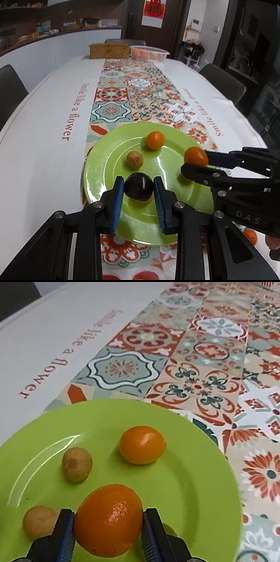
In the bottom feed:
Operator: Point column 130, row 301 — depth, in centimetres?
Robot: about 50.6 cm
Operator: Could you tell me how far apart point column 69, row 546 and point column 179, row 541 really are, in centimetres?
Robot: about 4.5 cm
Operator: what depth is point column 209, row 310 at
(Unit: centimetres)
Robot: about 46.4 cm
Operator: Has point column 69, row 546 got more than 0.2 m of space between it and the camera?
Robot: nope
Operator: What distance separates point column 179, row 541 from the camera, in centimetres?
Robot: about 9.1 cm
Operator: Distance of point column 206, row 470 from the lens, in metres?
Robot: about 0.204 m
